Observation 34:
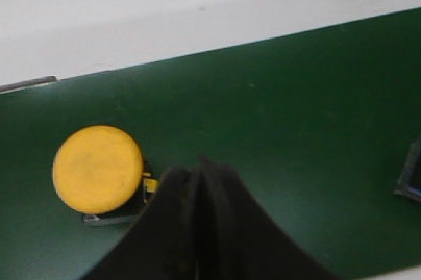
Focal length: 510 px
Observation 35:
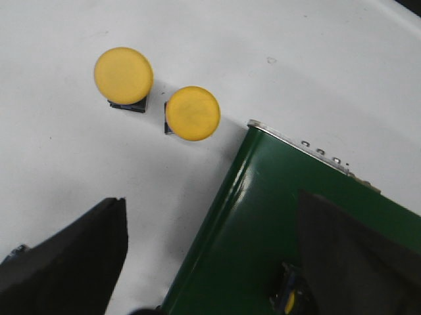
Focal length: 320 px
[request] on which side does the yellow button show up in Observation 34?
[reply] left
